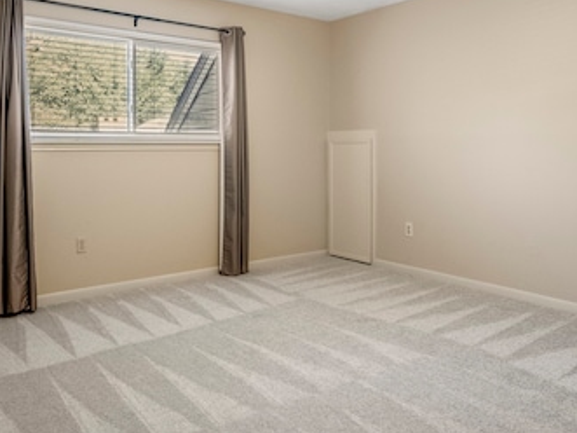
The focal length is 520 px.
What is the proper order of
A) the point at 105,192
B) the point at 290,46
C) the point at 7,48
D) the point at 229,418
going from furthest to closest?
1. the point at 290,46
2. the point at 105,192
3. the point at 7,48
4. the point at 229,418

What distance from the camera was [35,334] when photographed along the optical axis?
331 cm

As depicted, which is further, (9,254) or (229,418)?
(9,254)

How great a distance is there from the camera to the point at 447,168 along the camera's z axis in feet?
14.3

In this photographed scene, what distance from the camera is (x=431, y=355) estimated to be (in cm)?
295

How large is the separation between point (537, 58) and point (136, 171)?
3.19 m

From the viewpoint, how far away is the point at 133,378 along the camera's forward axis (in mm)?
2696

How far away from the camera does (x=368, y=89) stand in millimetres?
4965

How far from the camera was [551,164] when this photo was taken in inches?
144

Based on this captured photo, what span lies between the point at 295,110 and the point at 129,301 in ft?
7.79

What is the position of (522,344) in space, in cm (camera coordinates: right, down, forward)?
(136, 73, 308)

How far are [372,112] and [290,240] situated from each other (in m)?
1.49

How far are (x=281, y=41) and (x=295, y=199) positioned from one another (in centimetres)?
157

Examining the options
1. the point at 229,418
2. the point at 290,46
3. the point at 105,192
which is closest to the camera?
the point at 229,418

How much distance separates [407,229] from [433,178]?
55cm

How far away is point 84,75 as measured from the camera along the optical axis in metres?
3.99

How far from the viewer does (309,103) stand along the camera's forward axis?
17.1 ft

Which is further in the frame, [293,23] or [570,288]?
[293,23]

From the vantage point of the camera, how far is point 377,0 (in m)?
4.51

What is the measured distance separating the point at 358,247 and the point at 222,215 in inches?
56.3

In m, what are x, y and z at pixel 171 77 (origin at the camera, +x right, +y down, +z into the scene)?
(-1.01, -1.20, 4.41)

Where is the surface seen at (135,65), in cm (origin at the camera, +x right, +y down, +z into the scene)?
(-126, -125, 420)

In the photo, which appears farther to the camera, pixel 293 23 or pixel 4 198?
pixel 293 23
